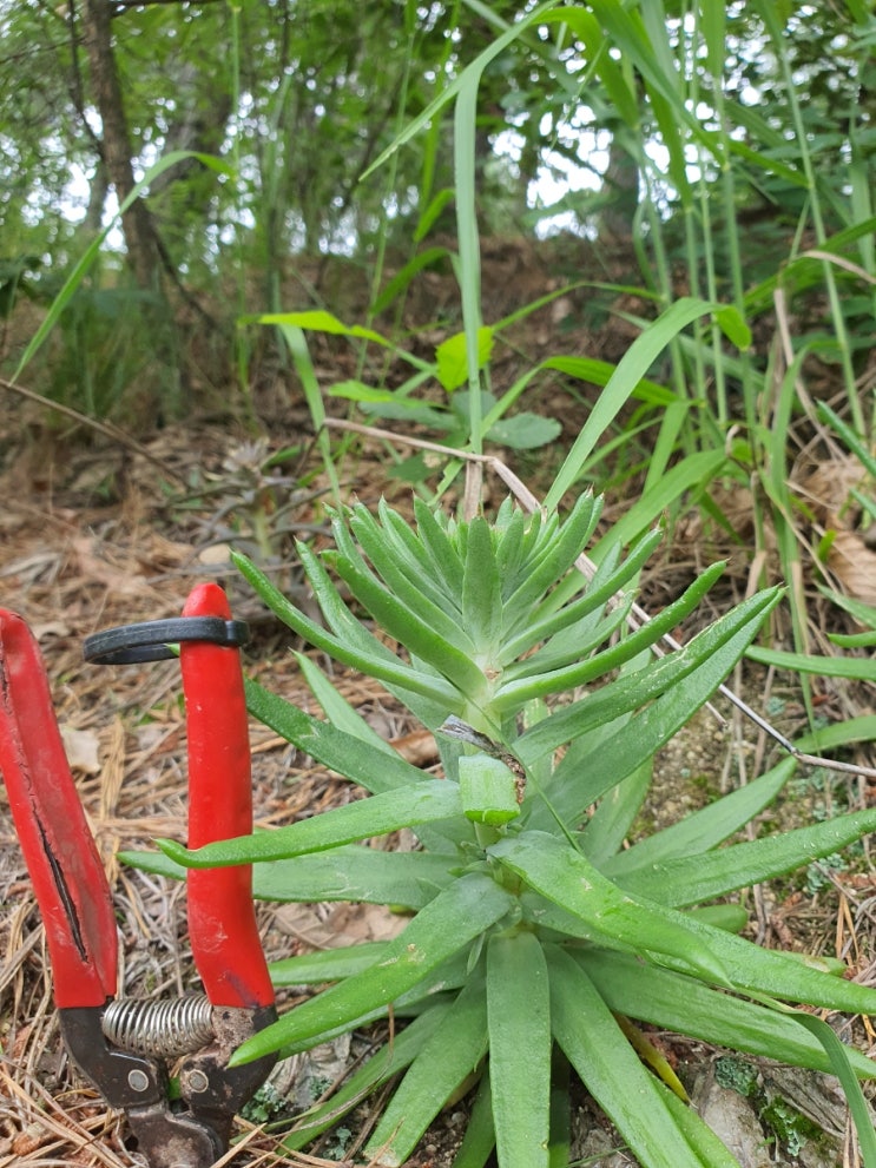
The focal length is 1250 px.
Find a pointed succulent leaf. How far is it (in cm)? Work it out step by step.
Position in the image: (335, 877)
Edge pixels: (118, 856), (450, 879)
Span in pixels = sqrt((450 - 118)**2 + (879 - 856)**2) = 333 px
True span ~ 9.3 cm
Depth = focal length * true span / span in pixels = 1250 * 9.3 / 333 = 34.9 cm
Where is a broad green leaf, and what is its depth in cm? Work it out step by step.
Position in the image: (328, 826)
Edge pixels: (177, 862), (458, 796)
Span in pixels = sqrt((458 - 177)**2 + (862 - 796)**2) = 289 px
True span ~ 6.7 cm
Depth = focal length * true span / span in pixels = 1250 * 6.7 / 289 = 29.0 cm
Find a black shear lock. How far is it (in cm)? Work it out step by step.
Position in the image: (160, 639)
Edge pixels: (83, 650), (248, 626)
Span in pixels = sqrt((248 - 83)**2 + (650 - 626)**2) = 167 px
True span ~ 4.2 cm
Depth = focal length * true span / span in pixels = 1250 * 4.2 / 167 = 31.4 cm
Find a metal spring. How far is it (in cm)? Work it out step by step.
Position in the image: (159, 1025)
Edge pixels: (101, 1025), (211, 1024)
Span in pixels = sqrt((211 - 101)**2 + (1025 - 1024)**2) = 110 px
True span ~ 2.8 cm
Depth = focal length * true span / span in pixels = 1250 * 2.8 / 110 = 31.8 cm
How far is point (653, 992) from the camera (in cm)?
32.9
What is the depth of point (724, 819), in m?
0.36
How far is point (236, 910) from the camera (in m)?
0.32
